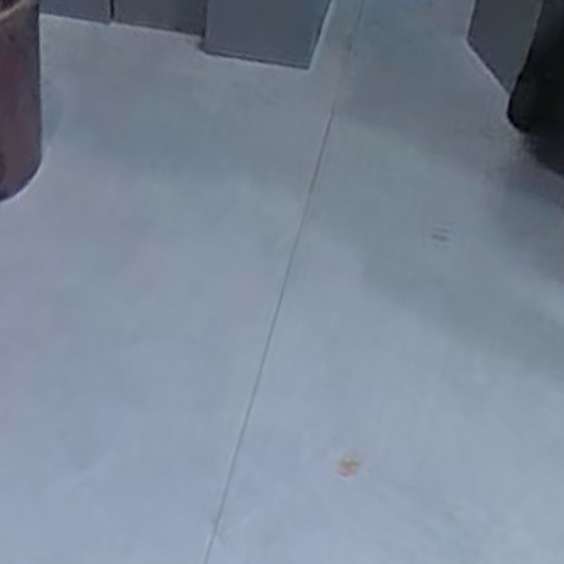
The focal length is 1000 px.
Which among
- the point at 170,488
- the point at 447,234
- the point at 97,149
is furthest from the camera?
the point at 97,149

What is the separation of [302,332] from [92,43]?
0.614m

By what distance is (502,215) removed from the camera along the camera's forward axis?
1192mm

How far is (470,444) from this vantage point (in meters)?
0.989

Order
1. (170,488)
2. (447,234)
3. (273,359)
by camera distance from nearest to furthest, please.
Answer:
(170,488) → (273,359) → (447,234)

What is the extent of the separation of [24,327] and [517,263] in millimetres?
545

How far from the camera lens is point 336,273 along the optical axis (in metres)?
1.126

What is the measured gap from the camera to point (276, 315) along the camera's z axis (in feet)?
3.557

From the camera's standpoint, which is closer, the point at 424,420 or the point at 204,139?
the point at 424,420

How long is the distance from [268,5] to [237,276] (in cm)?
43.3

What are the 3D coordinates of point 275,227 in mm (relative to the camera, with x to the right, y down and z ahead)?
(-8, -63, 1172)

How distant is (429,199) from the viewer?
1.202 metres

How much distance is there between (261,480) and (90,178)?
507mm

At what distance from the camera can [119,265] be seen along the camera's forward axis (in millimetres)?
1132

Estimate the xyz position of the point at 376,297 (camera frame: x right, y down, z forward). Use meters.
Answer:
(0.101, 0.016, 1.098)

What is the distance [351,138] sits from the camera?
1289 mm

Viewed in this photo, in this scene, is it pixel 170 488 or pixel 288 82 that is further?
pixel 288 82

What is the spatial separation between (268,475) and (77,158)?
0.547 meters

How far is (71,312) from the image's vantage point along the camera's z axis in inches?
41.11

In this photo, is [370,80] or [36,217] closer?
[36,217]

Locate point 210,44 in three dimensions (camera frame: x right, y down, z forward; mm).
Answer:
(-101, -336, 1410)

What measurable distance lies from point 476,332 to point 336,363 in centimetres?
15.2

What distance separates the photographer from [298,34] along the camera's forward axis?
136.8cm
